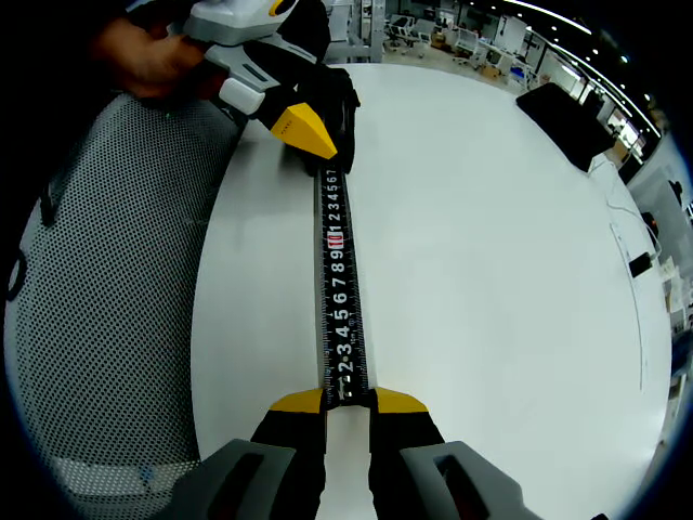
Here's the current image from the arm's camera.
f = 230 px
Tell me how wide the tape measure at (344, 381) is. I need it in m. No need to be exact. ~0.02 metres.
Give me the range from the camera to the tape measure at (344, 381). I need it in m. No need to be exact. ~0.11 metres.
